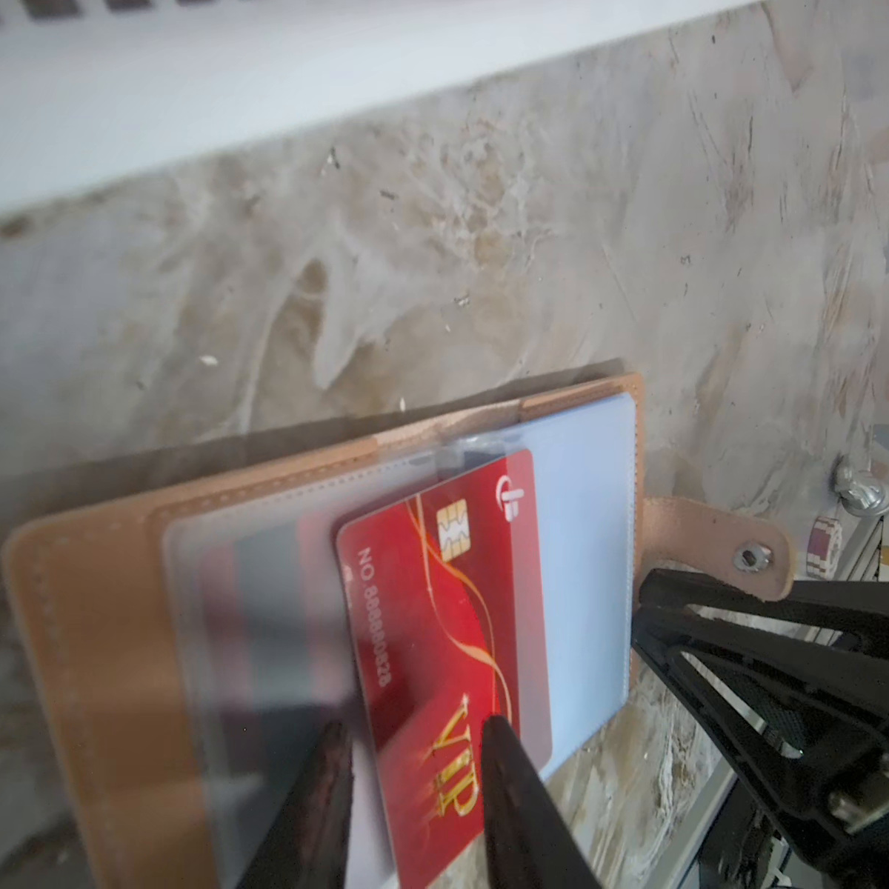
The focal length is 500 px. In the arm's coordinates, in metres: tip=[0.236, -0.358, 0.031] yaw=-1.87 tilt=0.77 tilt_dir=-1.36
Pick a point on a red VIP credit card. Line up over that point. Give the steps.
Red VIP credit card: at (436, 557)
Going straight down, the gripper lands at: (405, 735)
Gap right in the image: about 0.008 m
Gap up in the image: about 0.032 m
Image right, in the arm's axes = (cos(yaw), sin(yaw)) = (cos(-1.87), sin(-1.87)) = (-0.295, -0.956)
Image up, in the arm's axes = (-sin(yaw), cos(yaw)) = (0.956, -0.295)
Move = gap right * image right + gap up * image up = 0.008 * (-0.295, -0.956) + 0.032 * (0.956, -0.295) = (0.028, -0.017) m
Goal = tip + move = (0.236, -0.358) + (0.028, -0.017) = (0.264, -0.375) m
Distance to move = sqrt(0.028^2 + (-0.017)^2) = 0.033 m
Lined up already (within 0.02 m)? 0.033 >= 0.02, so no
